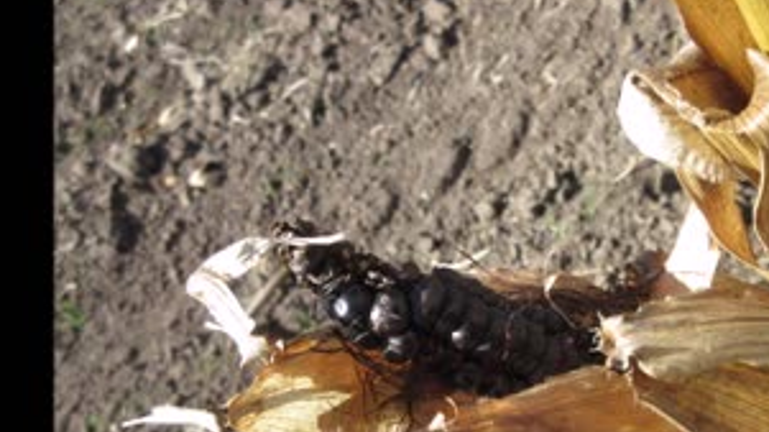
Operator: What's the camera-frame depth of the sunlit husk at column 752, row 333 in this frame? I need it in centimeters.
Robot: 59.3
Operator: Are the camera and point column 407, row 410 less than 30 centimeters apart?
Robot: No
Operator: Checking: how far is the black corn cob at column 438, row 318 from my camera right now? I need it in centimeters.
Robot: 59.8
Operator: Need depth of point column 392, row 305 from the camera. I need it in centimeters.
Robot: 58.9
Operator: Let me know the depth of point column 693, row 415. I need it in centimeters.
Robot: 59.8
